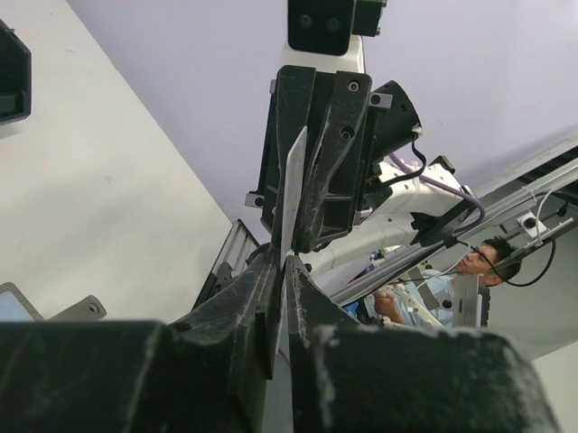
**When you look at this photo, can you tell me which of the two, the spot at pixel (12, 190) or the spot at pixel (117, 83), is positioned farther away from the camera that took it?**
The more distant is the spot at pixel (117, 83).

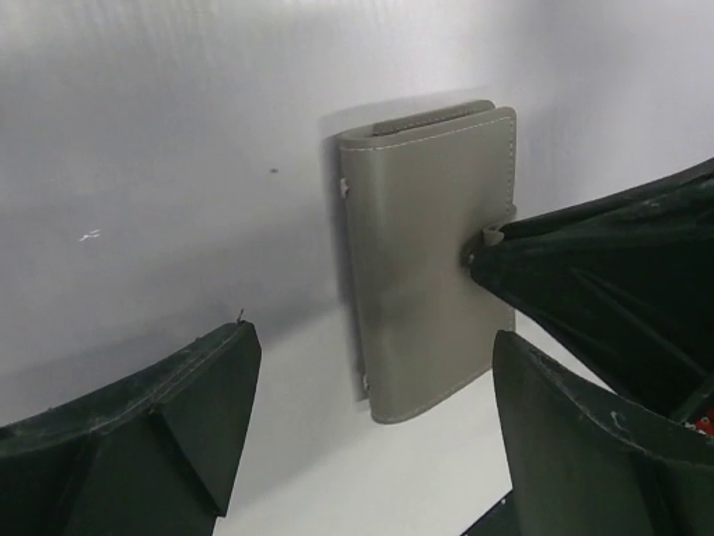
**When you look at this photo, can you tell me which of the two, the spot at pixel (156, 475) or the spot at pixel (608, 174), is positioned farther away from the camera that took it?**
The more distant is the spot at pixel (608, 174).

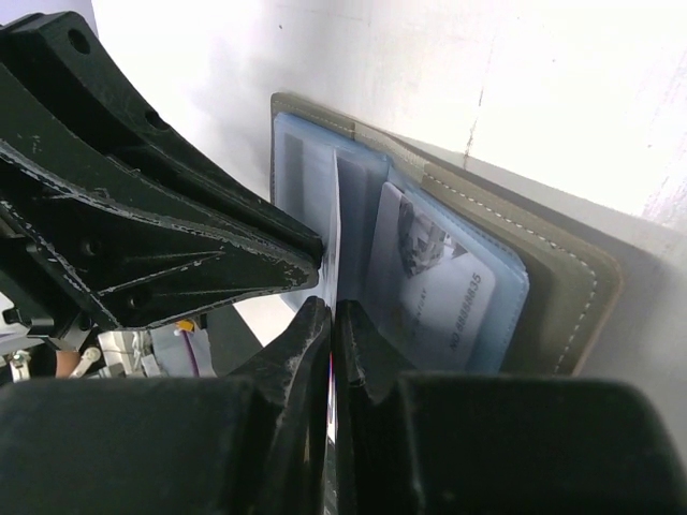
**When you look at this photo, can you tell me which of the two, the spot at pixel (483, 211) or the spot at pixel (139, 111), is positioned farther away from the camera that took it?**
The more distant is the spot at pixel (139, 111).

